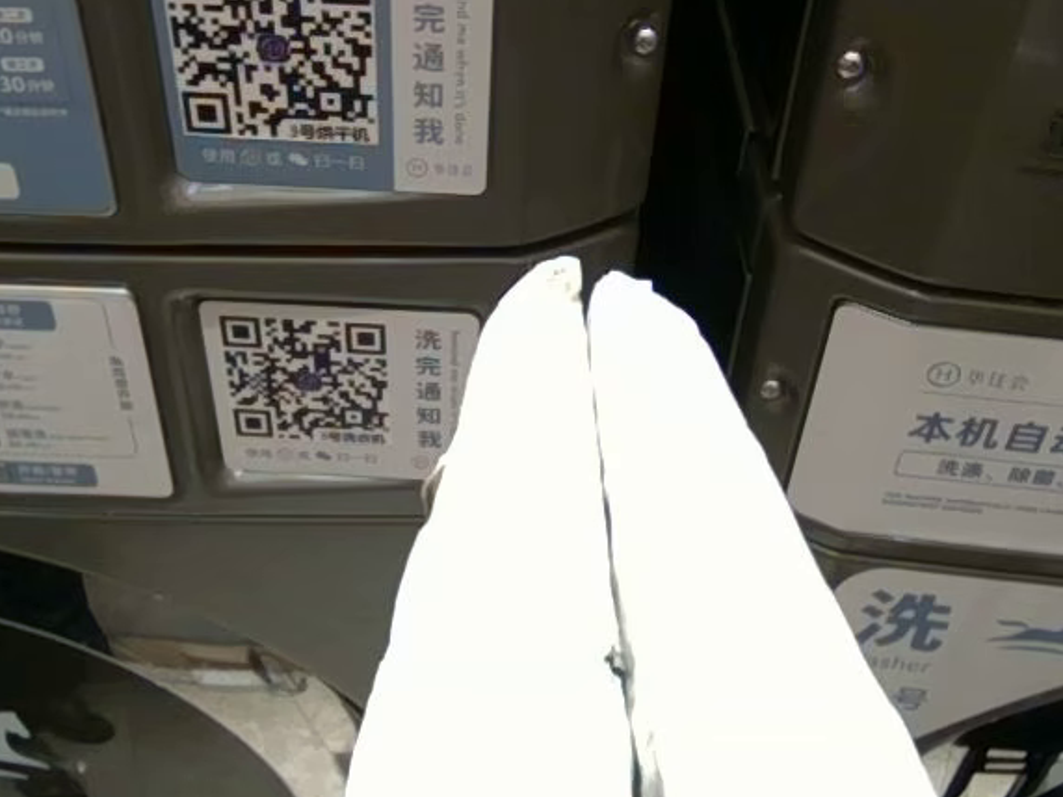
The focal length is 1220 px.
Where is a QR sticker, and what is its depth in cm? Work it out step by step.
Location: (270, 10)
Opposite edges: (171, 45), (378, 45)
Size in pixels = 378 - 171 = 207 px
Actual size ≈ 6.1 cm
Depth = focal length · actual size / size in pixels = 1220 · 6.1 / 207 = 36.0 cm
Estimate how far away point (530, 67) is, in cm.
36.8
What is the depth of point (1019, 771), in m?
0.59
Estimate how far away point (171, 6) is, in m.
0.35
